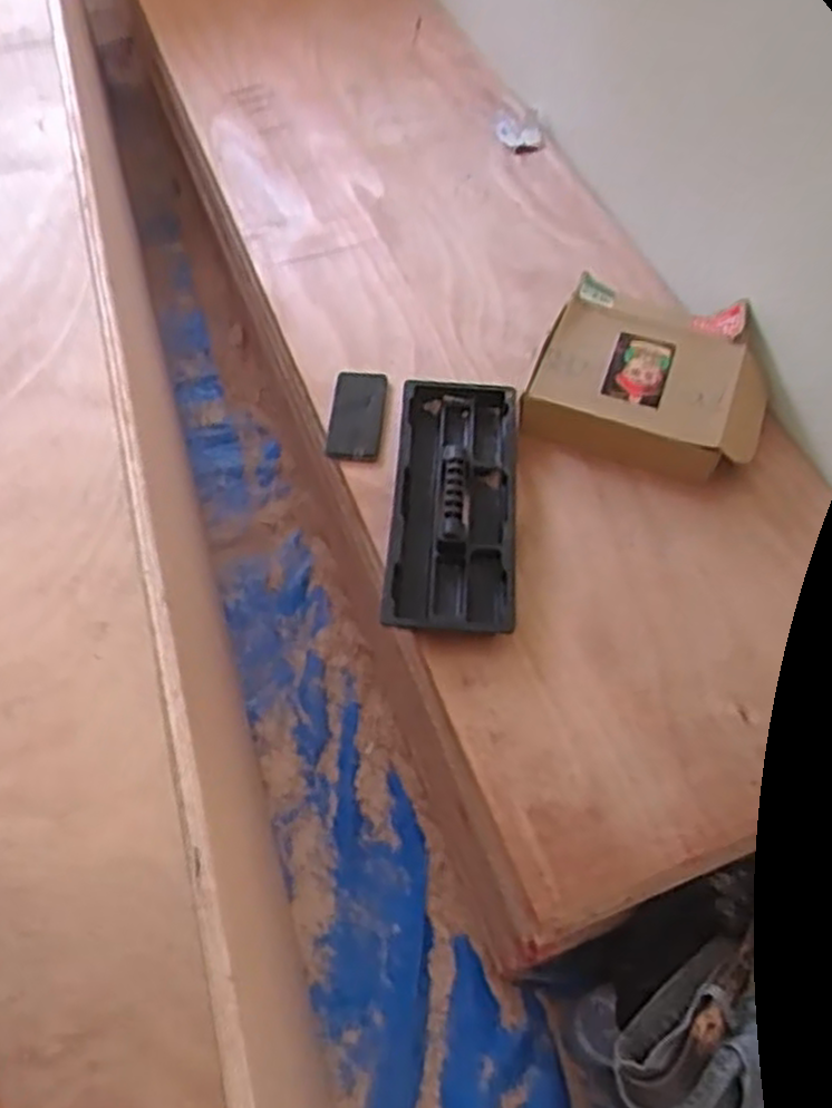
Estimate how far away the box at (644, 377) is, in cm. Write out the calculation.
Edges: (541, 347), (760, 436)
Real size ≈ 32.2 cm
Size in the image = √((760 − 541)² + (436 − 347)²) = 236 px
Focal length ≈ 860 px
Distance from the camera = focal length × real size ÷ size in the image = 860 × 32.2 ÷ 236 = 117.3 cm
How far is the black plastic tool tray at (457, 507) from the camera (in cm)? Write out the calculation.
Edges: (461, 383), (443, 632)
Real size ≈ 31.6 cm
Size in the image = √((461 − 443)² + (632 − 383)²) = 250 px
Distance from the camera = focal length × real size ÷ size in the image = 860 × 31.6 ÷ 250 = 108.7 cm
